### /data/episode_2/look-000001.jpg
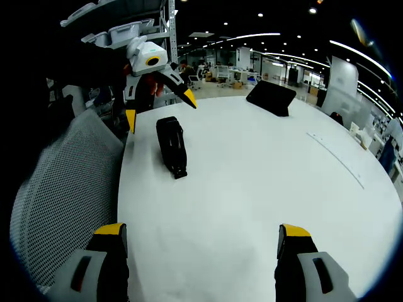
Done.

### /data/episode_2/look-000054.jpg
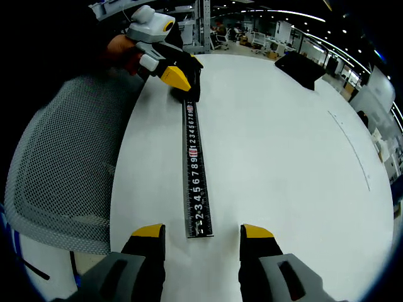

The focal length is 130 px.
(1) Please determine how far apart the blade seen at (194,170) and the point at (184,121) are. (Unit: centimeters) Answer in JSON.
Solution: {"estimate_cm": 9.5}
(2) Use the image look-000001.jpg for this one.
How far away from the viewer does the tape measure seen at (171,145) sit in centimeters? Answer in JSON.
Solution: {"estimate_cm": 22.7}
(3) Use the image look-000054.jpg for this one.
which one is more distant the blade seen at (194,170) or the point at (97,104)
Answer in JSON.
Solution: {"estimate": "point at (97,104)"}
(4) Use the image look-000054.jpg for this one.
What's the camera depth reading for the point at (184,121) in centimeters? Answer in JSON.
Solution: {"estimate_cm": 21.2}
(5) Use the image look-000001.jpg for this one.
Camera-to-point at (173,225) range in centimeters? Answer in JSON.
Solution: {"estimate_cm": 16.8}
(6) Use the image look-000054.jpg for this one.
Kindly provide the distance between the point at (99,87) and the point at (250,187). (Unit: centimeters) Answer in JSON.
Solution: {"estimate_cm": 34.6}
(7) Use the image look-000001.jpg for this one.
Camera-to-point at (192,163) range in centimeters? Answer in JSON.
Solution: {"estimate_cm": 26.4}
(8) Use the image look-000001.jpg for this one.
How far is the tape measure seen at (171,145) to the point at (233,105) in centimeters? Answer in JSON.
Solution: {"estimate_cm": 41.2}
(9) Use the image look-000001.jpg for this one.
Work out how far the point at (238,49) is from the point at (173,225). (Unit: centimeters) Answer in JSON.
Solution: {"estimate_cm": 595.4}
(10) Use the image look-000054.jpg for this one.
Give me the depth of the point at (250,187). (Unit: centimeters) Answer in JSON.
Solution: {"estimate_cm": 15.6}
